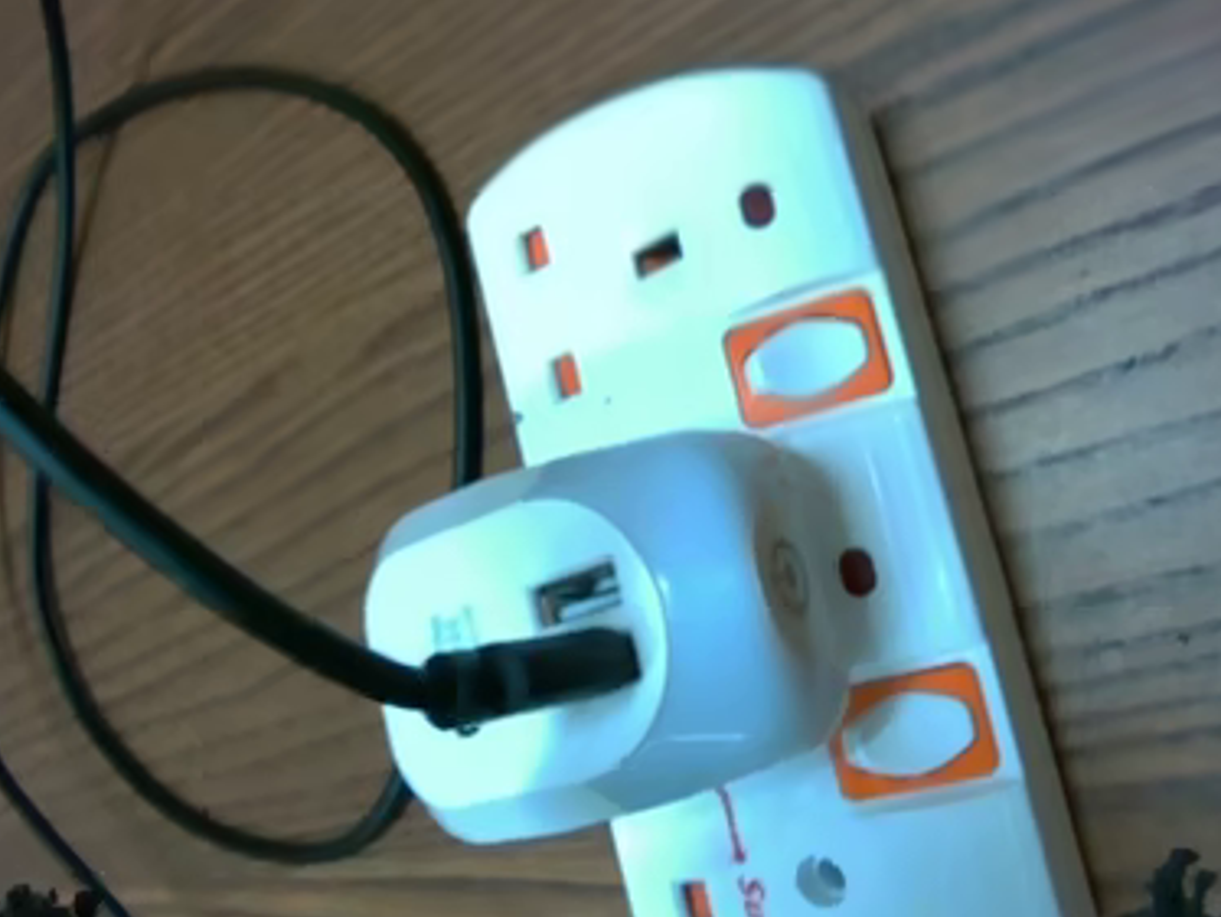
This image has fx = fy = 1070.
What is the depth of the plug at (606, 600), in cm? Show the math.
Physical span ≈ 4.5 cm
Edges: (574, 459), (654, 805)
Span in pixels = √((654 − 574)² + (805 − 459)²) = 355 px
Distance = focal length × physical span ÷ span in pixels = 1070 × 4.5 ÷ 355 = 13.6 cm
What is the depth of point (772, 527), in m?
0.130
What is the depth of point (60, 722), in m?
0.323
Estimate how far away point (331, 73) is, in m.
0.238
